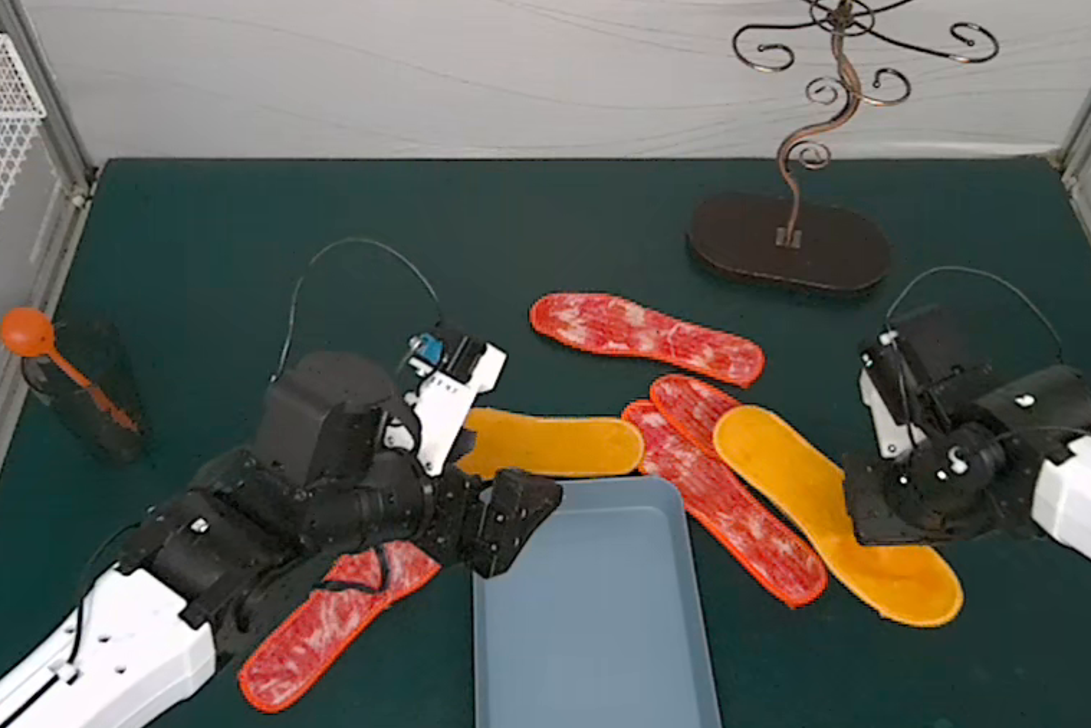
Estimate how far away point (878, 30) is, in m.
0.911
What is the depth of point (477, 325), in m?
1.089
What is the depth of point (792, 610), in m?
0.903
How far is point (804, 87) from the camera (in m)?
0.988
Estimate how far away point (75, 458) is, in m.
0.973
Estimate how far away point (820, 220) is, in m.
1.143
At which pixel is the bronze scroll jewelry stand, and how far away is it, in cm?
(765, 236), 115.4 cm
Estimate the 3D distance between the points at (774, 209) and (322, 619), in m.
0.608
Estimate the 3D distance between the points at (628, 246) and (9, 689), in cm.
80.6
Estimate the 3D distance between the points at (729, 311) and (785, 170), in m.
0.161
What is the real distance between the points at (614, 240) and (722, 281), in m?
0.127
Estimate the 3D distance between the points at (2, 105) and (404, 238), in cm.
48.6
